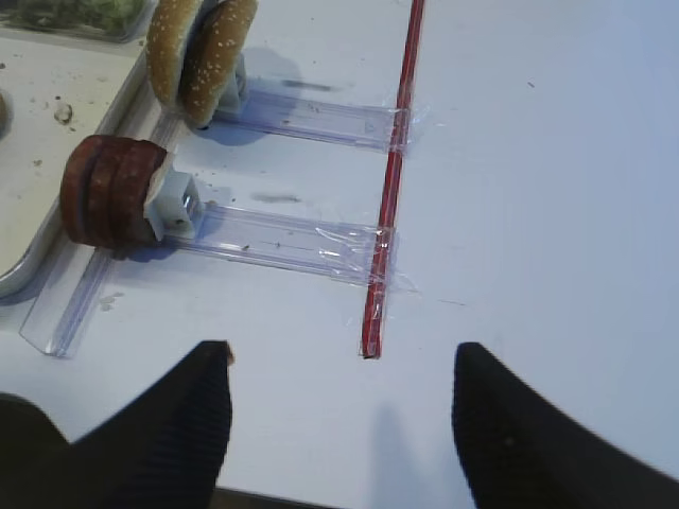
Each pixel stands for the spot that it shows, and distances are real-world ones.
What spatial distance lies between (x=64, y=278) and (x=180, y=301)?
71 millimetres

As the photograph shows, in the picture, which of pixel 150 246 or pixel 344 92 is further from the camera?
pixel 344 92

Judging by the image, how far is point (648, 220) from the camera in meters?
0.351

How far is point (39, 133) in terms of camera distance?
0.362 meters

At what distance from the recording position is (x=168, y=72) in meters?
0.306

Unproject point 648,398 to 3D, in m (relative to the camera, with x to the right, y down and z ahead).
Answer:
(0.168, 0.087, 0.286)

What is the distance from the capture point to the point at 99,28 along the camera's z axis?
409mm

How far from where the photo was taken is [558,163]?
37.5cm

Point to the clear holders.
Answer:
(285,239)

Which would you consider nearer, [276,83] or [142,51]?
[142,51]

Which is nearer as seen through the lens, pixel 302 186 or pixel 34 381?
pixel 34 381

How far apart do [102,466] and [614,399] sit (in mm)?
286

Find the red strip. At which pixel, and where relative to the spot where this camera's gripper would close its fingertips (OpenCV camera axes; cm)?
(388, 212), offset (3.1, -5.0, 22.5)

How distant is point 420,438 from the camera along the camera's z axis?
0.881 ft

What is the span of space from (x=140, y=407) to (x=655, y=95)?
45.9 centimetres

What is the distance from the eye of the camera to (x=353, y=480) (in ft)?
0.840

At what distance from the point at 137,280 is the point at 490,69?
315mm

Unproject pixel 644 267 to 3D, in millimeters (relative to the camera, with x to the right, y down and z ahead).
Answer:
(191, 19, 331)

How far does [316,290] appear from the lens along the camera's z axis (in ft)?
1.021
